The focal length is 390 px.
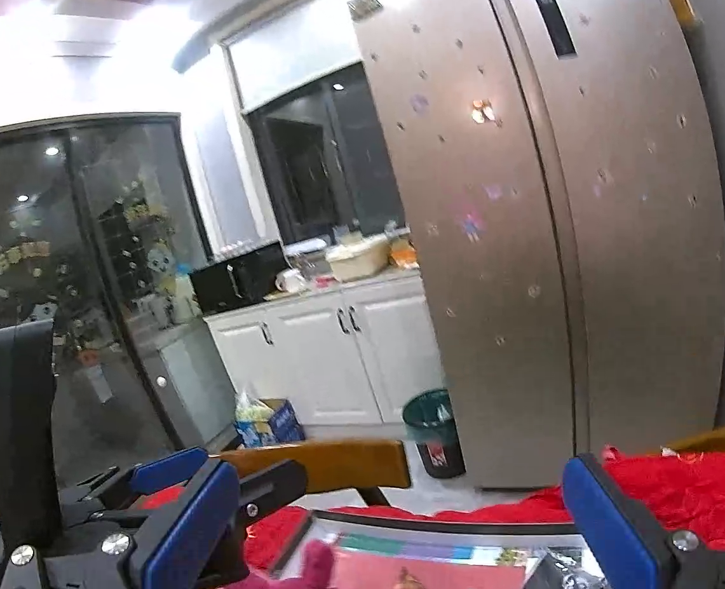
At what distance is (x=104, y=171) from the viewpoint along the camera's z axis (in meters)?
1.674

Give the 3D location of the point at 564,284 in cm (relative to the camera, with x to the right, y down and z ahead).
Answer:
(53.4, -3.7, 94.4)

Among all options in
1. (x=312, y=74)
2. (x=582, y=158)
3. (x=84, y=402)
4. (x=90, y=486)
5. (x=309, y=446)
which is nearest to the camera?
(x=90, y=486)

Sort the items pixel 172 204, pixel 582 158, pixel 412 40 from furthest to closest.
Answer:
1. pixel 172 204
2. pixel 412 40
3. pixel 582 158

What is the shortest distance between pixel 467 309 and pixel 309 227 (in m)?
1.363

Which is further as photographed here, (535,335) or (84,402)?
(84,402)

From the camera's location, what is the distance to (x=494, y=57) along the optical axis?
83.1cm

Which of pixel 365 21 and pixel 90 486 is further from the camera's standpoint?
pixel 365 21

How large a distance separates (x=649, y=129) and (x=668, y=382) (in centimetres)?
72.4

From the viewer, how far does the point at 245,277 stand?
73.54 inches

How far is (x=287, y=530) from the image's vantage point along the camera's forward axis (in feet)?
1.334

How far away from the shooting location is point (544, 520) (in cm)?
30.7

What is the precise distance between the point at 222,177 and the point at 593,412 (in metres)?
2.240

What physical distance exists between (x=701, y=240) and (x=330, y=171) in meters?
1.774

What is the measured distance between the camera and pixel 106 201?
66.23 inches

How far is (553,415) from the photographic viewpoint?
1.061 m

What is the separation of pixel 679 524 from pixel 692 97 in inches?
39.60

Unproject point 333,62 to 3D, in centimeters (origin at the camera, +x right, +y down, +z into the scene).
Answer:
(-18.0, -122.4, 179.2)

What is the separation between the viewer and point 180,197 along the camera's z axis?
2195 millimetres

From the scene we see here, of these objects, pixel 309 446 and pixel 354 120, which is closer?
pixel 309 446

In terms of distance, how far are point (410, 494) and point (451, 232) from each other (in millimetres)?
1048

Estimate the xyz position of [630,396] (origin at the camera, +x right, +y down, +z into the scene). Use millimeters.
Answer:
(791, 282, 929)

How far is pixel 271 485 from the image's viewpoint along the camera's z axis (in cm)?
14.6
